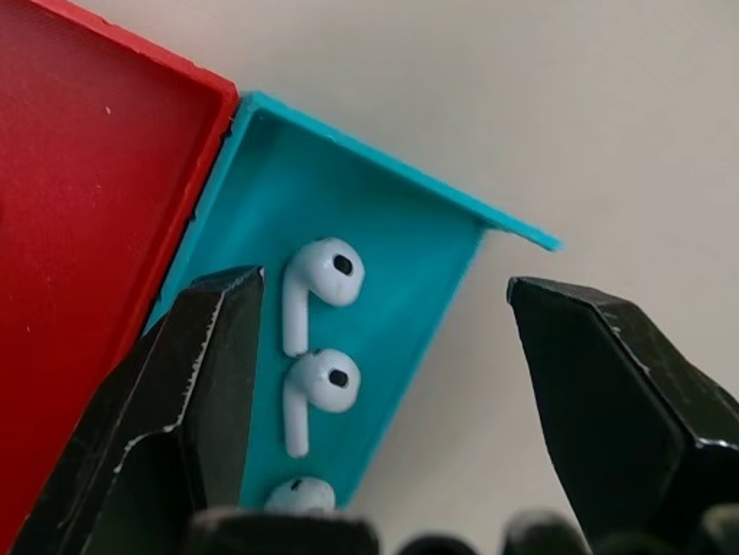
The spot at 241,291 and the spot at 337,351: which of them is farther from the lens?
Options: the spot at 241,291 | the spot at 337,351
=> the spot at 337,351
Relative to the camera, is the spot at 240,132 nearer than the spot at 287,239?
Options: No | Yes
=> Yes
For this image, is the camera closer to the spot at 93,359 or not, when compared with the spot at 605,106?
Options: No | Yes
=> Yes
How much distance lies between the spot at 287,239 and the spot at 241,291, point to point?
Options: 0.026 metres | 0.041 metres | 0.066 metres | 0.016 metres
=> 0.041 metres
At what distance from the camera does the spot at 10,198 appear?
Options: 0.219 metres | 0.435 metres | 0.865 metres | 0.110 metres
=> 0.110 metres
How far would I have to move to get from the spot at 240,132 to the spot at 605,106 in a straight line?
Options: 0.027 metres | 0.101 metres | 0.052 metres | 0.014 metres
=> 0.101 metres
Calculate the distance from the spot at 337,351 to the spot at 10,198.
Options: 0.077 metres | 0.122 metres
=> 0.077 metres
